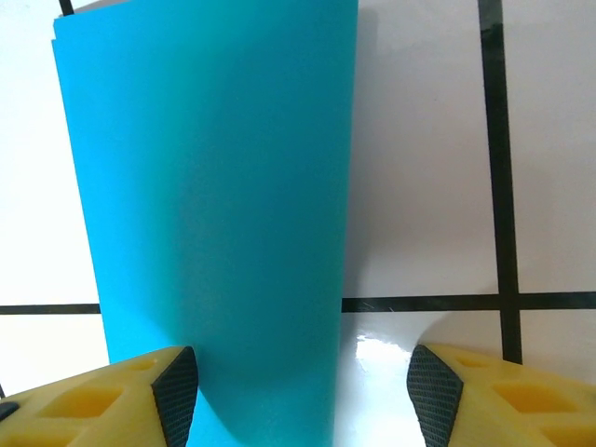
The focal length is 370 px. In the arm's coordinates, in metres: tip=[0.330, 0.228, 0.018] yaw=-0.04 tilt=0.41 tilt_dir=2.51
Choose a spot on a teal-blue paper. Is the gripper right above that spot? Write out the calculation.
Teal-blue paper: at (208, 107)
Spot straight below the gripper: (306, 362)
Offset right in the image ≈ -0.021 m
Offset up in the image ≈ 0.062 m
Image right, in the arm's axes = (cos(yaw), sin(yaw)) = (cos(-0.04), sin(-0.04)) = (0.999, -0.040)
Image up, in the arm's axes = (-sin(yaw), cos(yaw)) = (0.040, 0.999)
Move = offset right × image right + offset up × image up = -0.021 × (0.999, -0.040) + 0.062 × (0.040, 0.999) = (-0.018, 0.063) m
Goal = tip + move = (0.330, 0.228) + (-0.018, 0.063) = (0.312, 0.291) m
Distance to move = √((-0.018)² + 0.063²) = 0.066 m
Lined up (within 0.02 m)? 0.066 ≥ 0.02, so no
